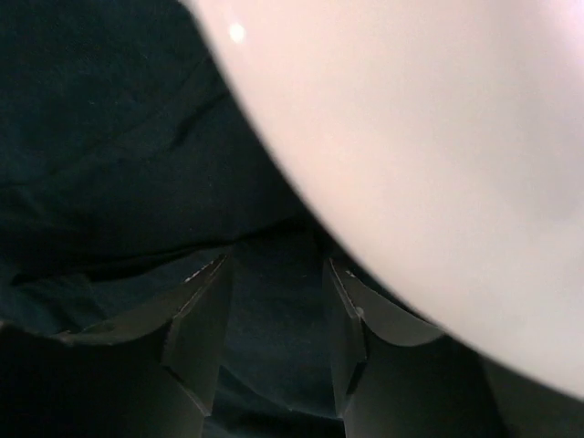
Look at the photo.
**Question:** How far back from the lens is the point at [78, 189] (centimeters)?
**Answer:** about 16.0 cm

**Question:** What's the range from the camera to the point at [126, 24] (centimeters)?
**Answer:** about 10.2 cm

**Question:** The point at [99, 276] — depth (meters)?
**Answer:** about 0.194 m

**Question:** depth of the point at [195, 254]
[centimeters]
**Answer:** about 16.9 cm

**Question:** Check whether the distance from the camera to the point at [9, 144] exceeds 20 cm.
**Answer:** no

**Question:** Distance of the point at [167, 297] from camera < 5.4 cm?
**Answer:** no

